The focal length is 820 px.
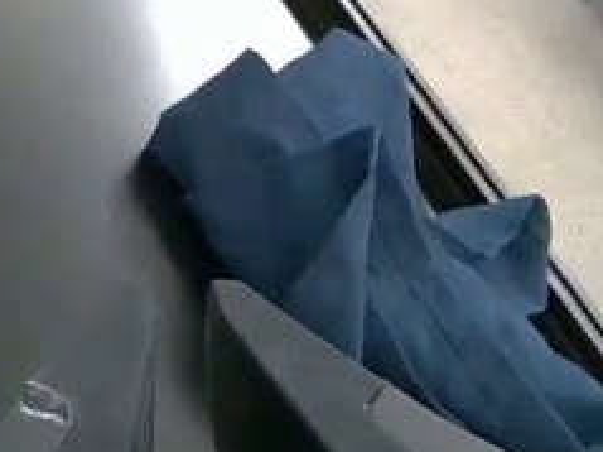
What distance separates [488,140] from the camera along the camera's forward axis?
7.107 ft

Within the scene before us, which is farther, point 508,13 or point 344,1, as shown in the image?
point 508,13

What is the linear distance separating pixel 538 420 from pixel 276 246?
0.335 ft

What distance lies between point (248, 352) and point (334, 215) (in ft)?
0.709

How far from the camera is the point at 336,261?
0.929 ft

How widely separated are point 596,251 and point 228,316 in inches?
85.37

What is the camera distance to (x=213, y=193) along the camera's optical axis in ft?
1.043

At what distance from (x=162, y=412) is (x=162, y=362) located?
0.019m

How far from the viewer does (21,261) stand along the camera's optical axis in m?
0.278

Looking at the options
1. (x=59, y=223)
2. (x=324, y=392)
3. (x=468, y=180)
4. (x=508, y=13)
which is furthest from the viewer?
(x=508, y=13)

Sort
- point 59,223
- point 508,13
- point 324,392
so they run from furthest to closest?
point 508,13
point 59,223
point 324,392

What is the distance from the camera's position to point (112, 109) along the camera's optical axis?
0.341 metres

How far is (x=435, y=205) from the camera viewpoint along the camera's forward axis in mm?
427

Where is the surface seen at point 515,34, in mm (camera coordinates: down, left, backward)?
(-564, -608, -2564)

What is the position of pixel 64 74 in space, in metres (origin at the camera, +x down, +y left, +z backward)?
(-0.064, 0.100, -0.335)

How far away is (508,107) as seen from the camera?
2305mm

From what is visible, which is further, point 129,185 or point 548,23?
point 548,23

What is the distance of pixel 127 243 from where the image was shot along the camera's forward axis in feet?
1.013

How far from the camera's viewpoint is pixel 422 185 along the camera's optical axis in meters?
0.428

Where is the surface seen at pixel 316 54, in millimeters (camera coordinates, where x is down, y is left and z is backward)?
(-82, -6, -398)

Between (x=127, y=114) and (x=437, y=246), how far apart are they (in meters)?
0.136

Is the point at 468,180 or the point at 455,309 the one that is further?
the point at 468,180

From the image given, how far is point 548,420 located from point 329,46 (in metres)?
0.197
